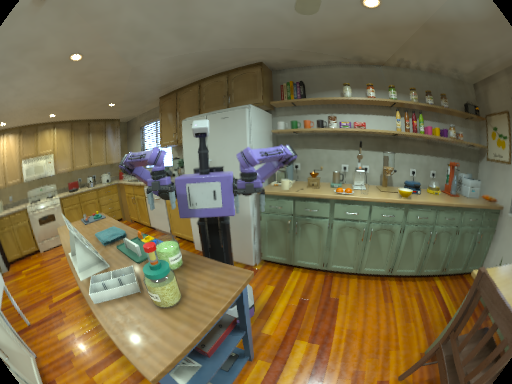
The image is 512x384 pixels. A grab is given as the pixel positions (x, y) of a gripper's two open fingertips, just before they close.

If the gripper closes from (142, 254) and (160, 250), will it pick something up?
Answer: Yes

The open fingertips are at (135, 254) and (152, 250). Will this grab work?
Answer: No

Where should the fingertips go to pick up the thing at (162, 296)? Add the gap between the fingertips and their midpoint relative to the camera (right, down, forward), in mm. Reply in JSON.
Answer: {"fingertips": [[143, 256], [160, 252]], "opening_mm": 61, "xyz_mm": [-331, 199, 496]}

